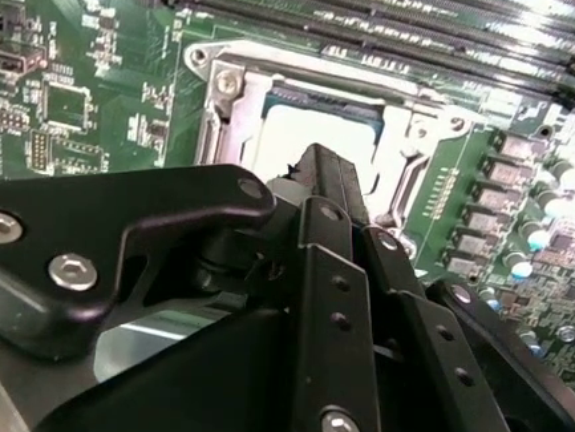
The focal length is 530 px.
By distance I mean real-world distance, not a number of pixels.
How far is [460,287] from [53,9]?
0.523 feet

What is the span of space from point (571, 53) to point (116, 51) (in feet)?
0.510

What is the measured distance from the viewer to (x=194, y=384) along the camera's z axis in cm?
7.1

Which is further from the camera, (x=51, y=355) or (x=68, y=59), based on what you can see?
(x=68, y=59)

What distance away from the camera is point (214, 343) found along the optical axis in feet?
0.262

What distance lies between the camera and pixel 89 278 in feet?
0.242

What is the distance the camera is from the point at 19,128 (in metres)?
0.201

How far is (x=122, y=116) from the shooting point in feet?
0.643

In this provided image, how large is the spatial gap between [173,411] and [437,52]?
0.496 ft

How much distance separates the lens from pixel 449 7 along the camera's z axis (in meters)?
0.170

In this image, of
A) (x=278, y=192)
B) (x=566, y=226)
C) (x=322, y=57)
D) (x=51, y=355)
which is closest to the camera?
(x=51, y=355)

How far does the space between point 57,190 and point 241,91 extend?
0.107 metres

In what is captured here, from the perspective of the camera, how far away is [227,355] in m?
0.079

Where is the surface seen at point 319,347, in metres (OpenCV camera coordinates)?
(0.005, 0.019, 0.077)

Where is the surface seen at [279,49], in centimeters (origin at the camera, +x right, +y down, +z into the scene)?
(-0.3, -5.7, 18.0)

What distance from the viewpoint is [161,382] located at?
0.069 meters

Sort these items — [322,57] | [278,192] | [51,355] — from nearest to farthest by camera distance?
[51,355], [278,192], [322,57]

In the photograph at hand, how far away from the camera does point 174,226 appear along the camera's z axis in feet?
0.315

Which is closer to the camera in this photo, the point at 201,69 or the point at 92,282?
the point at 92,282

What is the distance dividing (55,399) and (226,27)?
0.465ft

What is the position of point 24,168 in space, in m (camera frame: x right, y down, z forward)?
(-0.105, -0.019, 0.209)

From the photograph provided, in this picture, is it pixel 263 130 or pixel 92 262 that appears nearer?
pixel 92 262

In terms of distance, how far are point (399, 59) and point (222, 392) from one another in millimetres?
140
